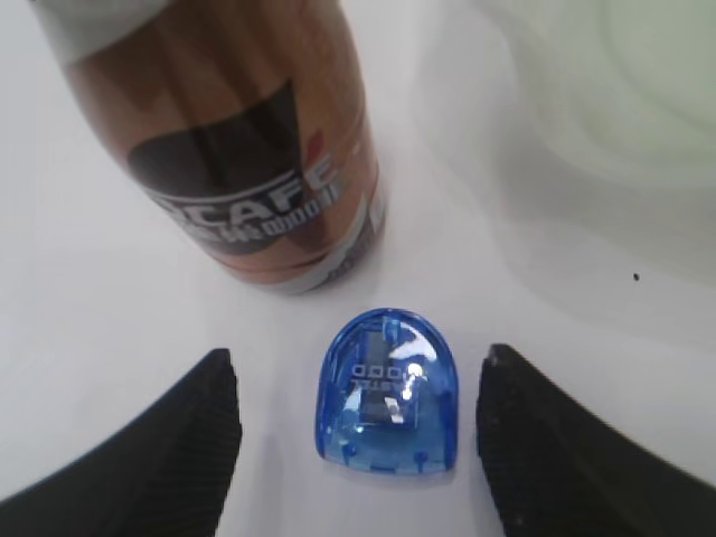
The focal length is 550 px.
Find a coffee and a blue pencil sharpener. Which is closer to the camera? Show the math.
Coffee: at (246, 145), depth: about 9.9 cm
Blue pencil sharpener: at (387, 392), depth: about 14.1 cm
Comparison: 9.9 < 14.1
Answer: coffee
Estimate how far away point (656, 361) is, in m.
0.15
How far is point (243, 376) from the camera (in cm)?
16.4
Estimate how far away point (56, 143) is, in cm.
20.9
